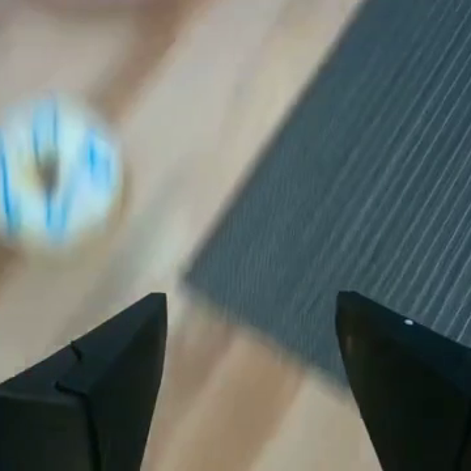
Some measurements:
Input: What's the left/right, up/down, in/out move that gets the jaws onto the white-and-blue striped donut at pixel (47, 166), in mm? Use a full sentence.
Output: The move that takes the tool tip to the white-and-blue striped donut at pixel (47, 166), in its own frame, is 107 mm to the left, 13 mm up and 143 mm forward.
